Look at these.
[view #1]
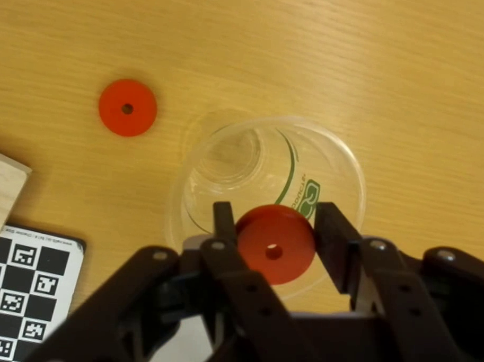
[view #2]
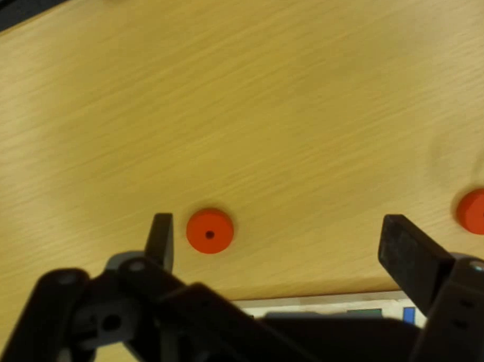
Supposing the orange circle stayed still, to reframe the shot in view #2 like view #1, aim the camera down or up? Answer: down
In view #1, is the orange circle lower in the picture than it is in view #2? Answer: no
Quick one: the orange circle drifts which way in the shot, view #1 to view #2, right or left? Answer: right
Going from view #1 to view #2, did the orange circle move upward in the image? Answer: no
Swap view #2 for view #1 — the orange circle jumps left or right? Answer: left
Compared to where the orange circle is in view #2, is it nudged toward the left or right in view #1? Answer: left
